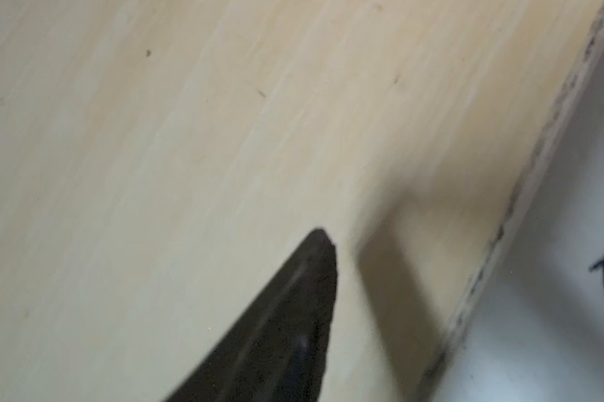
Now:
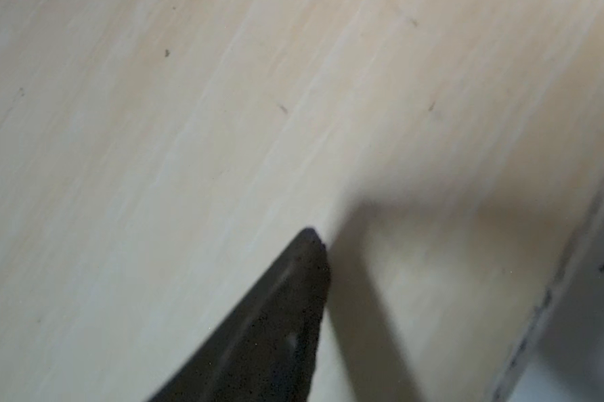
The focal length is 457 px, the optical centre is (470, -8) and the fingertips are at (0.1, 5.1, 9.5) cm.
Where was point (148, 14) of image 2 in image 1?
[129, 18]
